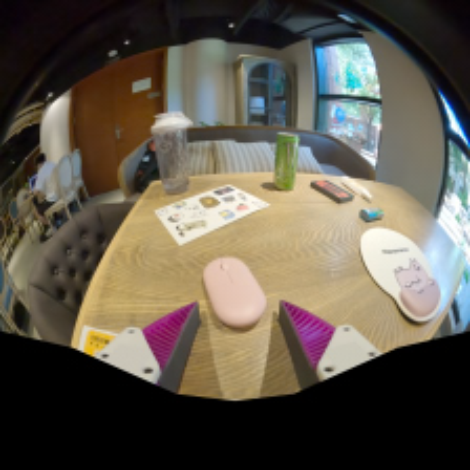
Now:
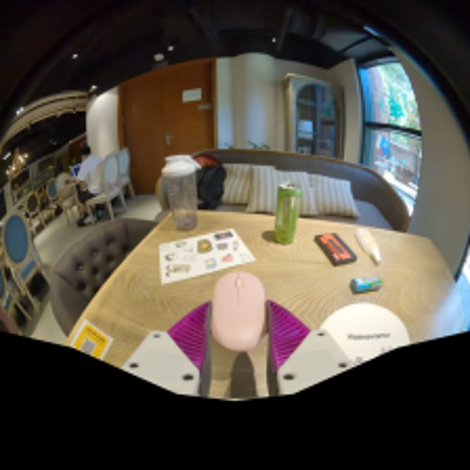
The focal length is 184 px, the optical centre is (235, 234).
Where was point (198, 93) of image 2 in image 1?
[147, 82]
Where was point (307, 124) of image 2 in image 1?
[259, 101]
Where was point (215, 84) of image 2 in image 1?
[164, 72]
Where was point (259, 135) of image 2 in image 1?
[209, 115]
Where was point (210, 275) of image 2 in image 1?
[234, 224]
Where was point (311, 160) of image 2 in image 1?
[270, 131]
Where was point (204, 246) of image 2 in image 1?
[209, 202]
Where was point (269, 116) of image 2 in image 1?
[219, 97]
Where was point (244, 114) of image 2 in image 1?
[194, 97]
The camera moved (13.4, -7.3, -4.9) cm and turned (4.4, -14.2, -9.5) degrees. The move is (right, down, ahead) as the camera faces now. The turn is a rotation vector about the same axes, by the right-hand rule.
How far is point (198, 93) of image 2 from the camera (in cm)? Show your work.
In image 1: (147, 82)
Lens distortion: too large to triangulate
Depth ~ 226.3 cm
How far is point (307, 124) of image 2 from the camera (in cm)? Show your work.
In image 1: (259, 101)
Lens distortion: too large to triangulate
Depth ~ 199.7 cm
